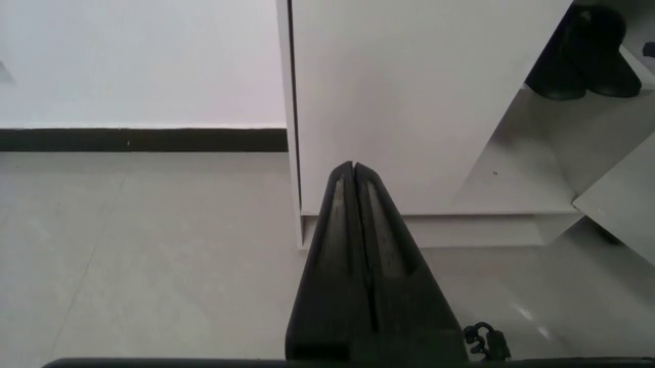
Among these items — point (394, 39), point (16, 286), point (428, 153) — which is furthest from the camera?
point (16, 286)

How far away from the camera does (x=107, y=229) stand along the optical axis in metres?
0.723

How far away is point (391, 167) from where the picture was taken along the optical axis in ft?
1.633

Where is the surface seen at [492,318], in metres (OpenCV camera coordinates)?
(0.337, 0.261, 0.659)

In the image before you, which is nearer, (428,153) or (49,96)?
(428,153)

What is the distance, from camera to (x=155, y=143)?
807 millimetres

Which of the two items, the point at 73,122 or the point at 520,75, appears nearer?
the point at 520,75

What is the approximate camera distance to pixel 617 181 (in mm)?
535

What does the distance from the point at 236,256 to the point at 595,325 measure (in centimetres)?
74.4

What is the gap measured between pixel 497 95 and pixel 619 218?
379mm

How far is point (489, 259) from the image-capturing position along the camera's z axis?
0.726m

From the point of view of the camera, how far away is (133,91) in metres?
0.709

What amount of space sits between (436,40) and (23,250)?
34.13 inches

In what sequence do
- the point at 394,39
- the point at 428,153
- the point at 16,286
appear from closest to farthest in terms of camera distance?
the point at 394,39 → the point at 428,153 → the point at 16,286

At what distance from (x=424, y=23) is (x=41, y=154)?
0.940 meters

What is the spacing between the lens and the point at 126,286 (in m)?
0.659

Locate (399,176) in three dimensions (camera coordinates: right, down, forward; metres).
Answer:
(0.117, -0.018, 0.517)

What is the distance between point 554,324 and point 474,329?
6.75 inches

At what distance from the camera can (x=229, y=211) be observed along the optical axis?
75.9 centimetres

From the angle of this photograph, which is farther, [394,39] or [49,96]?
[49,96]

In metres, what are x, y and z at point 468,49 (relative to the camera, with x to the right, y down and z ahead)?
(0.152, -0.146, 0.349)

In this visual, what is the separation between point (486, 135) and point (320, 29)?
272mm

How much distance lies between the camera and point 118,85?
2.286ft
